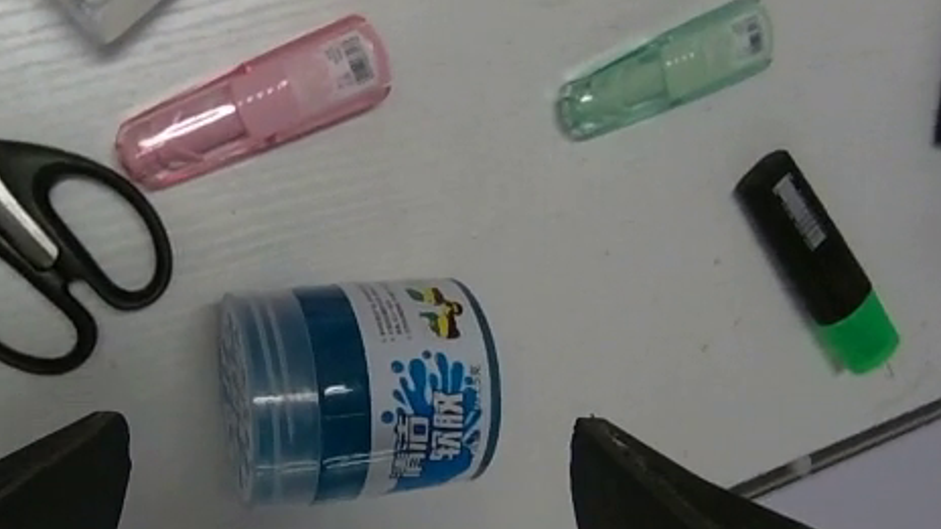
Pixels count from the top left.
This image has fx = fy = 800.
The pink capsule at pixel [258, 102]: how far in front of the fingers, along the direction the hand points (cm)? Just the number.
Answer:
12.1
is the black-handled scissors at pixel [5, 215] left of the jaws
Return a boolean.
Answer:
True
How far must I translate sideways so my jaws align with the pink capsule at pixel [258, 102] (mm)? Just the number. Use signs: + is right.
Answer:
-29
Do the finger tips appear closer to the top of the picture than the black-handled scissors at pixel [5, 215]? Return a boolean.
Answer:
False
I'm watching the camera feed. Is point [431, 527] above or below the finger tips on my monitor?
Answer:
Below
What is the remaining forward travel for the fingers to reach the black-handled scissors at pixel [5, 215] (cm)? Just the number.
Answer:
8.8
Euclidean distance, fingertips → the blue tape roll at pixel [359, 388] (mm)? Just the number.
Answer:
61
